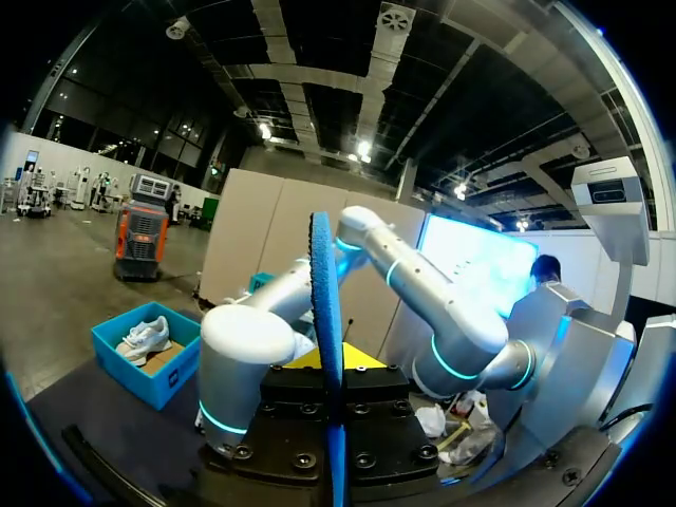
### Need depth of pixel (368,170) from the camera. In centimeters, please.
Approx. 701.4 cm.

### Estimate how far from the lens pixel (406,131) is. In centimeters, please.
Approx. 475.0 cm.

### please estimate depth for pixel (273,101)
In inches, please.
Approx. 192.0 in.

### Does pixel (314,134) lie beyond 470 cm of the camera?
Yes.

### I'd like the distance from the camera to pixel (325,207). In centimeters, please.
Approx. 231.0 cm.

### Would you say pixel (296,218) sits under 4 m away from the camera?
Yes.

